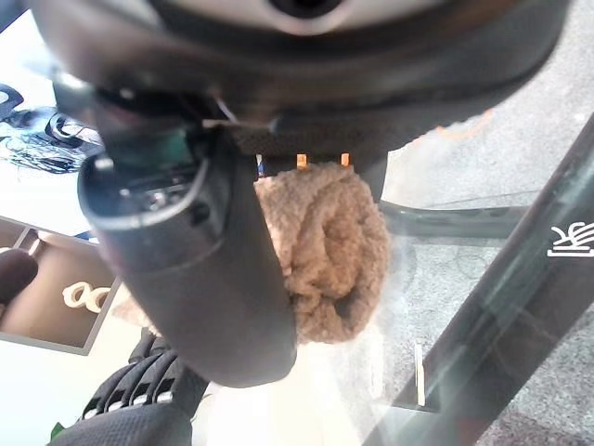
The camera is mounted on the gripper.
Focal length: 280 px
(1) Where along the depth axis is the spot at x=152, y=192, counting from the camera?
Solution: About 0.052 metres
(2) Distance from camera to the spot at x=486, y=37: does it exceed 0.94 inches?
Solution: Yep
